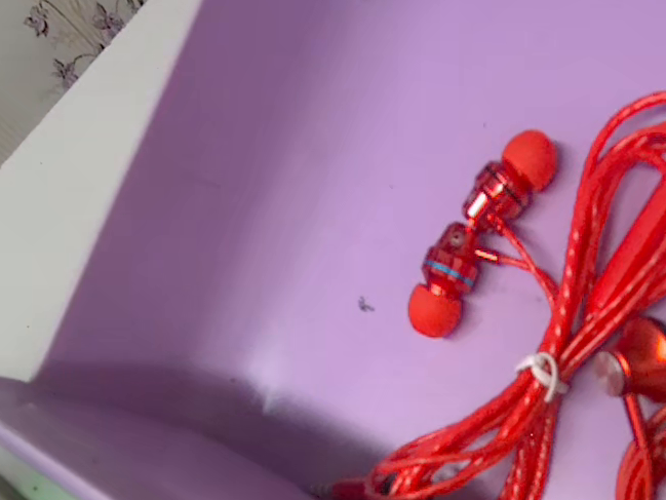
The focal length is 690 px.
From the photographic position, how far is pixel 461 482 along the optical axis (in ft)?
0.41

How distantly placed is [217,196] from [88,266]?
29 millimetres

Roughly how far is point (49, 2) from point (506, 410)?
0.62 meters

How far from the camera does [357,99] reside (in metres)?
0.17

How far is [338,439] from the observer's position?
0.15 meters

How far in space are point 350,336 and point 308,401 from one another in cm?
1.7

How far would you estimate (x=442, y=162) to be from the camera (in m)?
0.16

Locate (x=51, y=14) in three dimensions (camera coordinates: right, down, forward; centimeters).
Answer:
(-21.2, -16.7, 66.2)

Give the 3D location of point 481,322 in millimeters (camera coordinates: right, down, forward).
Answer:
(31, 14, 140)

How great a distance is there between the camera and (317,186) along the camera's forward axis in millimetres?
169

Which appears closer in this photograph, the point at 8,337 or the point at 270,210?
the point at 270,210

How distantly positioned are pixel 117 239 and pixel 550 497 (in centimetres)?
9.7

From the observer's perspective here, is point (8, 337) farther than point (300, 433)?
Yes

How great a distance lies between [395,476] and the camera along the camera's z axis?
0.432ft

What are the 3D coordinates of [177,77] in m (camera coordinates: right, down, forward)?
(-0.028, -0.030, 0.154)

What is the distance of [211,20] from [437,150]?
0.05 meters

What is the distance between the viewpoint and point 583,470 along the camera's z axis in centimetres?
11.7

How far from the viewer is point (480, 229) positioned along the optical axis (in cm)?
14.2

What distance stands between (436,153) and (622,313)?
0.06 metres

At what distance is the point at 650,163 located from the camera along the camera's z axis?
12.6 cm
